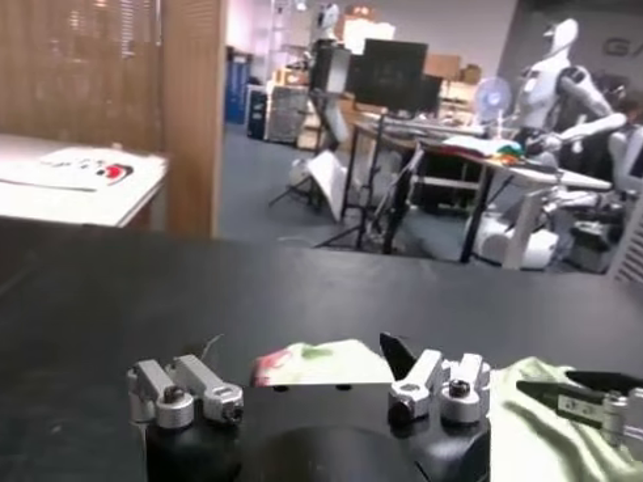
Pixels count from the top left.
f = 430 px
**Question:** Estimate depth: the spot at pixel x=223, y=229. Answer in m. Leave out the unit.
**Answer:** 2.863

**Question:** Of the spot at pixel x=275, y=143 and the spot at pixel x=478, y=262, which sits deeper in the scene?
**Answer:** spot at pixel x=275, y=143

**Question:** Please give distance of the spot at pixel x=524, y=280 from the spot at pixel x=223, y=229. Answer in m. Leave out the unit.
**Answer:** 2.403

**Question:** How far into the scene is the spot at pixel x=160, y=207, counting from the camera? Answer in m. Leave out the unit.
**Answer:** 1.151

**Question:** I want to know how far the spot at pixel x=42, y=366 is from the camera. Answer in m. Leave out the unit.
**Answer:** 0.330

